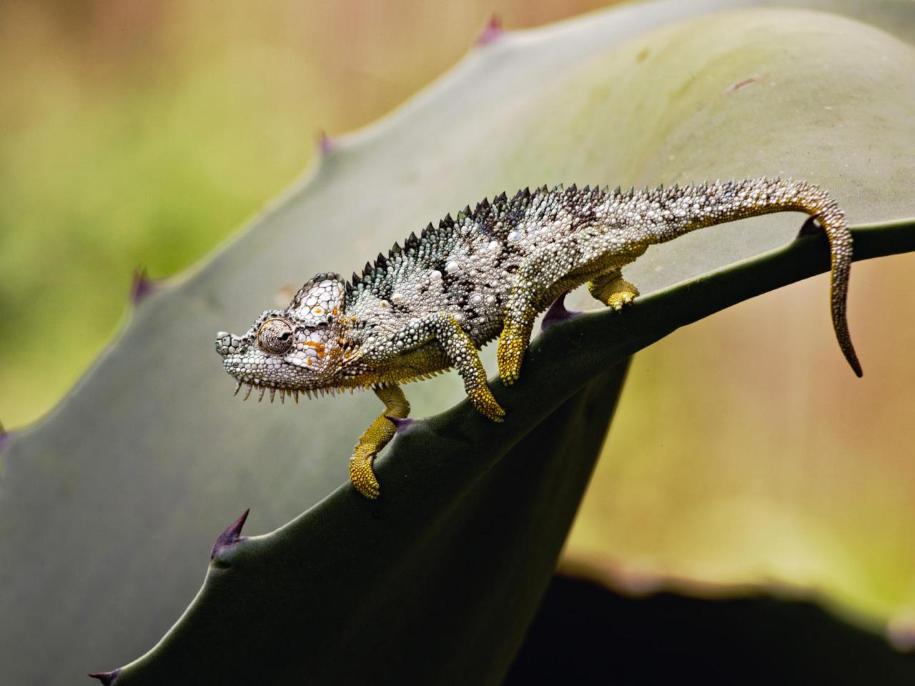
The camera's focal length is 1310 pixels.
The z-distance from the camera to pixel 679,161 is 0.250 m.
The chameleon has a depth from the camera of 0.258 m.
The nearer to the camera, of pixel 828,174 and pixel 758,75, is pixel 828,174.
Between the chameleon near 490,293 and pixel 828,174, the distance is 0.072 m.
Along the camera's viewing axis, pixel 533,245 is 0.255 m out.
